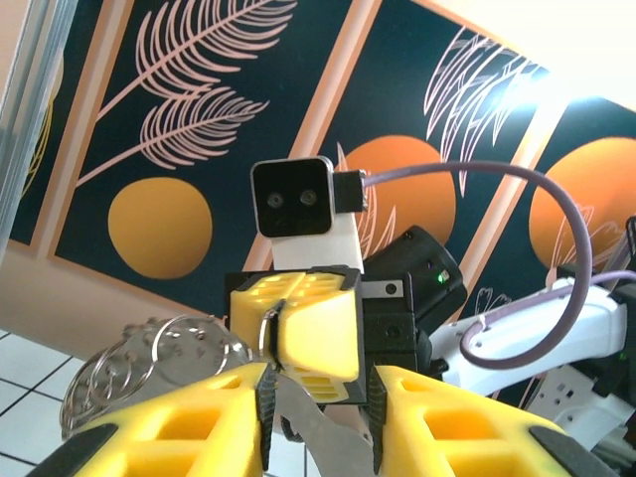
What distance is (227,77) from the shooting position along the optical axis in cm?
62.6

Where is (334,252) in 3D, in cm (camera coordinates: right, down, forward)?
(1.0, 0.7, 21.8)

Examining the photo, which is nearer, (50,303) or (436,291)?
(436,291)

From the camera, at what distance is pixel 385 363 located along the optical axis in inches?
7.75

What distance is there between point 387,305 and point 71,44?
2.210 ft

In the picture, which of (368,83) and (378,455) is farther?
(368,83)

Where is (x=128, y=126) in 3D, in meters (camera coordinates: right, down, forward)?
(-0.306, -0.186, 0.637)

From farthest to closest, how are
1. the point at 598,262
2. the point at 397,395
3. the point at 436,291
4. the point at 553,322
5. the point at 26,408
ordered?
the point at 598,262
the point at 26,408
the point at 553,322
the point at 436,291
the point at 397,395

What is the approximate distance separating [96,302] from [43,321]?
0.338ft

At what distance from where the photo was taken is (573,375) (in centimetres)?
38.4

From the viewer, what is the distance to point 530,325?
1.063ft

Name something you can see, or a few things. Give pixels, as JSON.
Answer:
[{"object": "held ring", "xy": [265, 333]}, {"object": "flat silver key", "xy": [323, 432]}]

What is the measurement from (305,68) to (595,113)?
0.491 metres

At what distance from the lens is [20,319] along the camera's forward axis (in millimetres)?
690

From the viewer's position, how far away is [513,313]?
33.9 cm

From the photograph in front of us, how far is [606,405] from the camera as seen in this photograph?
360 millimetres

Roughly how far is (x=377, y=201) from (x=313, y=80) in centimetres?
22.2

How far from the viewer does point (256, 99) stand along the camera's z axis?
0.634 meters
